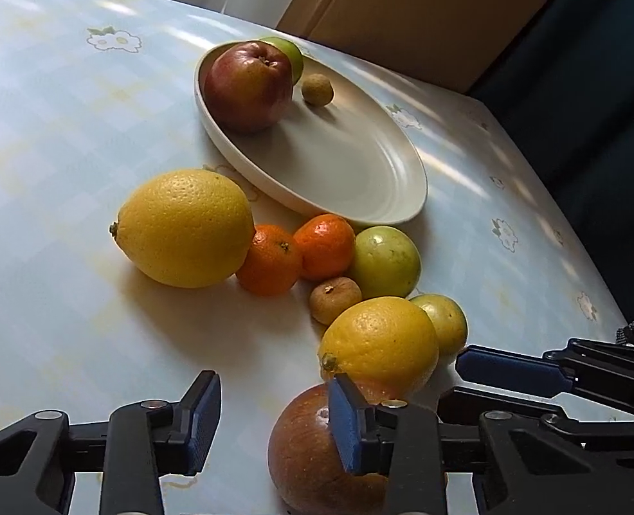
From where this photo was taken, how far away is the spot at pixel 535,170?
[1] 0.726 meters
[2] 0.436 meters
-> [1]
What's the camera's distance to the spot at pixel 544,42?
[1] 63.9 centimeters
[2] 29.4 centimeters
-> [1]
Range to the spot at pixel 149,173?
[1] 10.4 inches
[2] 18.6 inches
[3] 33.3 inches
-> [1]
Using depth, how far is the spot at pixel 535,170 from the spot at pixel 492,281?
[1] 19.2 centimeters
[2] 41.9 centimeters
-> [2]
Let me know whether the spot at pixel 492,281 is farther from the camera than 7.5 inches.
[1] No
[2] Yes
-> [2]
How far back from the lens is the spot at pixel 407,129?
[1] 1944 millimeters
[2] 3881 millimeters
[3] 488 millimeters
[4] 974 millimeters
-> [3]
